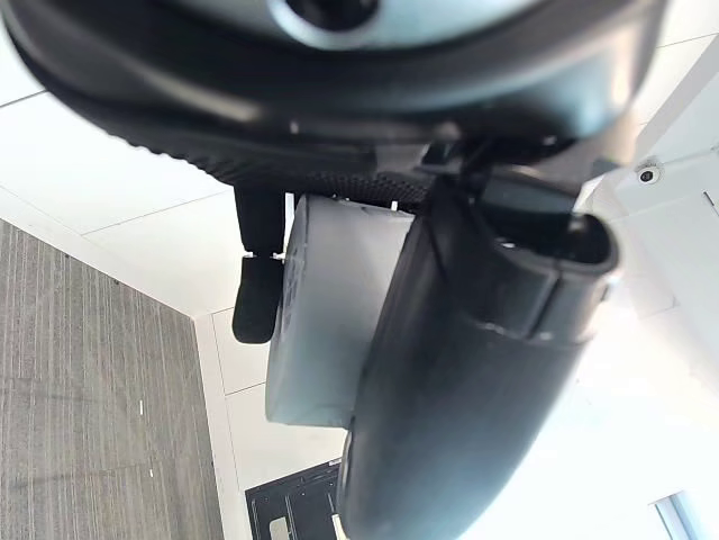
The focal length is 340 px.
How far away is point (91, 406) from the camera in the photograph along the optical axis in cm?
102.8

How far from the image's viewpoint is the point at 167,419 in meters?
1.34

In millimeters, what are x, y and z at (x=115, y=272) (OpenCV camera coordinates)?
(-947, -40, 1260)

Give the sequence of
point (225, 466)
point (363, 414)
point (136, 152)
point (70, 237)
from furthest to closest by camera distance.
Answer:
point (225, 466), point (70, 237), point (136, 152), point (363, 414)

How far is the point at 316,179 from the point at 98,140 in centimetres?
101.0

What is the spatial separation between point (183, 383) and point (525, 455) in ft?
5.70

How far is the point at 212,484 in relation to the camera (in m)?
1.48

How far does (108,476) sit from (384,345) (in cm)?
134.1

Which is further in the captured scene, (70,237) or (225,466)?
(225,466)

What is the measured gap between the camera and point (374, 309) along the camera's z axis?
0.274ft

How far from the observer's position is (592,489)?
151.9 cm

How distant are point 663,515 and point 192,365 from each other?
2216 mm

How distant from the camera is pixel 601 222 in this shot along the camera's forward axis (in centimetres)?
5.6

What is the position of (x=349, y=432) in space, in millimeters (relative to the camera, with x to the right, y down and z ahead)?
(-6, 36, 82)

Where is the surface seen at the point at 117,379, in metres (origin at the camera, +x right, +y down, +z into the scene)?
(-0.865, 0.324, 1.160)

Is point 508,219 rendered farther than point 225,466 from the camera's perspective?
No

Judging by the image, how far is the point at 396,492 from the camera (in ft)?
0.22

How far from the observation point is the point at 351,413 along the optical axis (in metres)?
0.09

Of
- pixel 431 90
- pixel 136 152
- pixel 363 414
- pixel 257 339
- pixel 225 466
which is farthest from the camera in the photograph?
pixel 225 466

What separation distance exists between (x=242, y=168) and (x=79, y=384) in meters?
1.30

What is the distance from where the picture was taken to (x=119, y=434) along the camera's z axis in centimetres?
109.6

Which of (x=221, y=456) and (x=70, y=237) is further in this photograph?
(x=221, y=456)

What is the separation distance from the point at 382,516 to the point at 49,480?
1186mm
